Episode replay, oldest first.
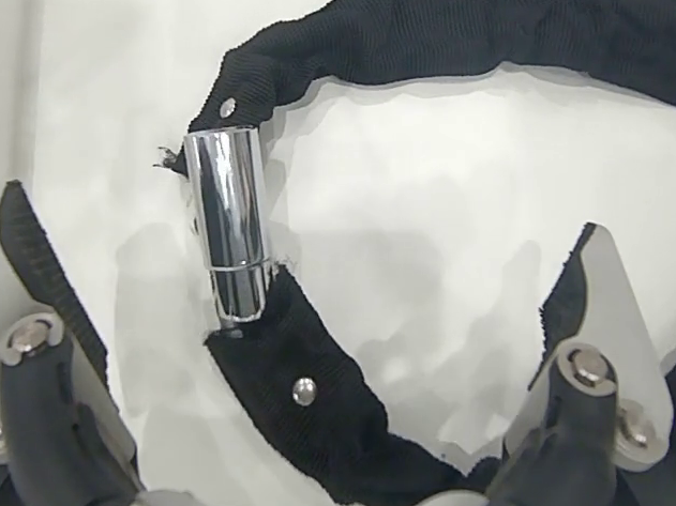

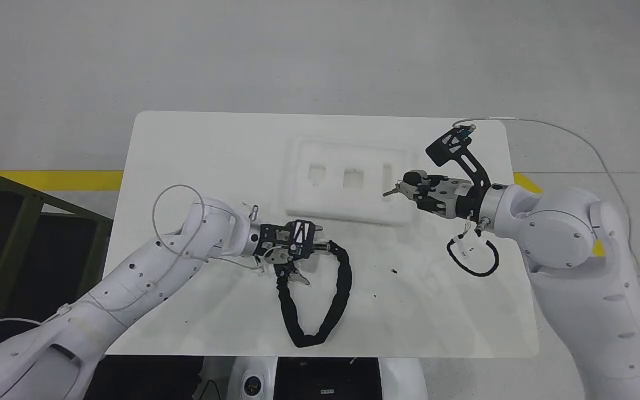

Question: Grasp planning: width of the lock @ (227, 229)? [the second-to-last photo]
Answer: 0.7 inches

